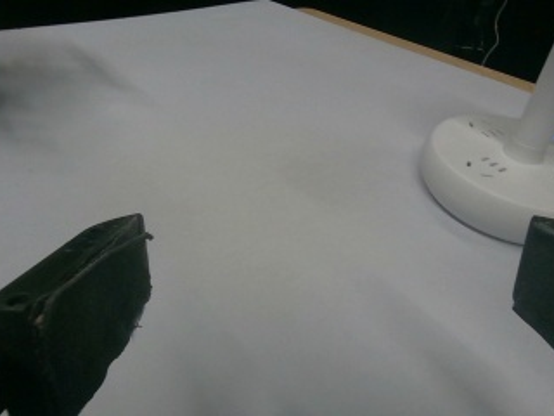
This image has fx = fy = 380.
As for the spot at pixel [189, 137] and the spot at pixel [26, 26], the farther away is the spot at pixel [26, 26].
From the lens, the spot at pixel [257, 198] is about 23.5 cm away.
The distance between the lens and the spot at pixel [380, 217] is 22.6 cm.
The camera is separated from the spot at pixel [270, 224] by 21.9 cm.
